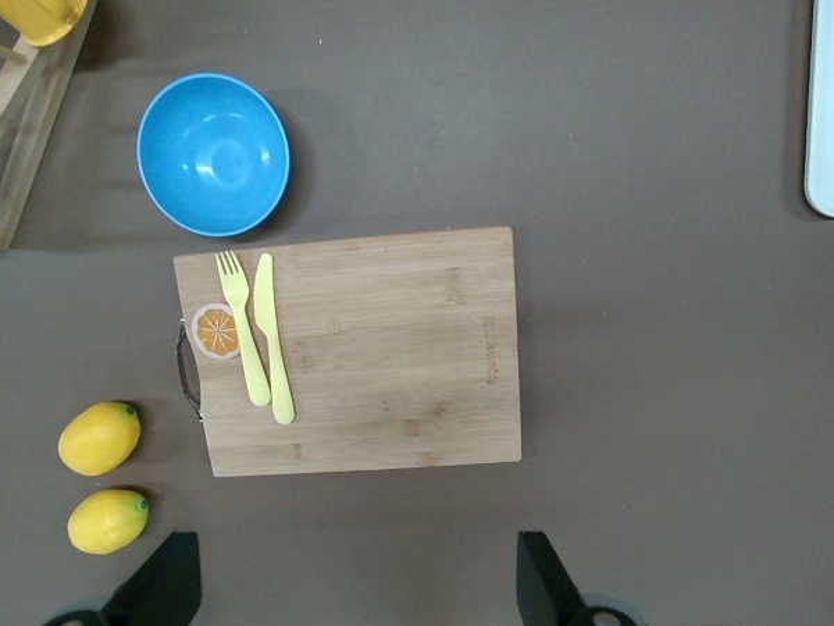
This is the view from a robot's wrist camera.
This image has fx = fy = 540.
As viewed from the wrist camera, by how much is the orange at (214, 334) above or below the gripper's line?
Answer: up by 1.3in
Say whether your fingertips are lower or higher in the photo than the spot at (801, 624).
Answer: higher
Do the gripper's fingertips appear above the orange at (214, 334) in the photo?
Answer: no
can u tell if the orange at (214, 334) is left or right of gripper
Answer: left
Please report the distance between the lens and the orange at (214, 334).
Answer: 21.3in
